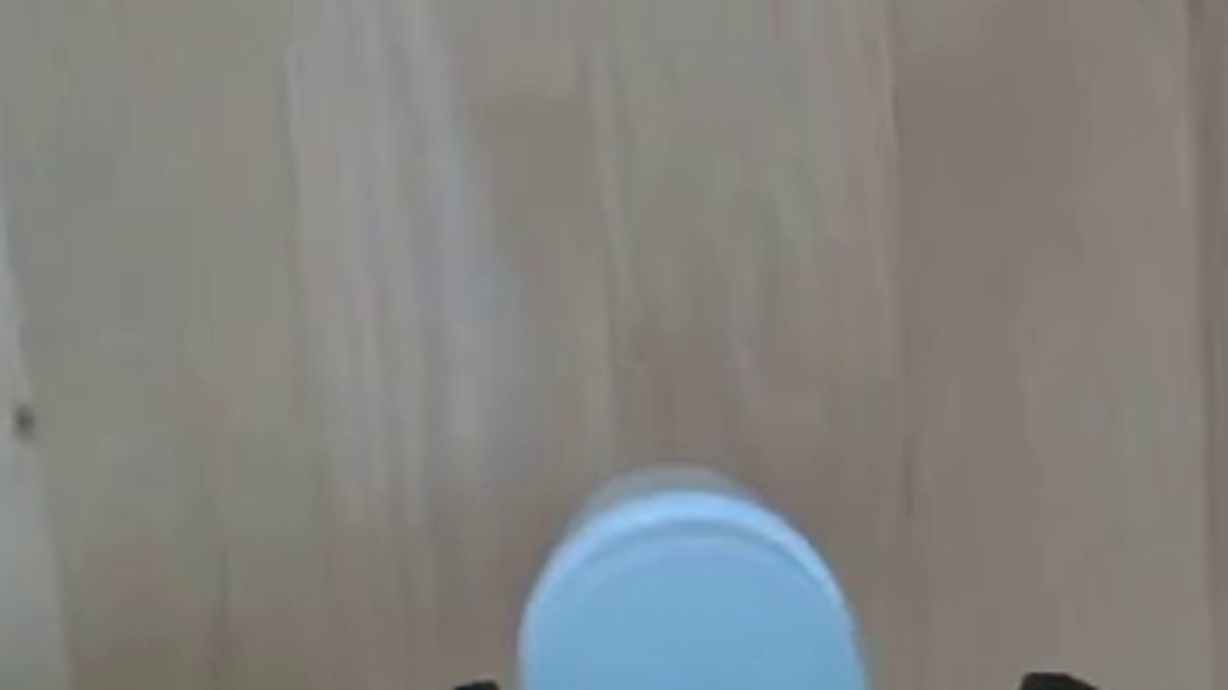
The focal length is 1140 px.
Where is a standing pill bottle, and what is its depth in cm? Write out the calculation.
Position in the image: (690, 677)
Endpoints: (516, 674), (865, 674)
Size in the image = 865 - 516 = 349 px
True size ~ 3.5 cm
Depth = focal length * true size / size in the image = 1140 * 3.5 / 349 = 11.4 cm
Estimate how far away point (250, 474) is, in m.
0.182
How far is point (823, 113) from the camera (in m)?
0.177
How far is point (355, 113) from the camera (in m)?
0.177
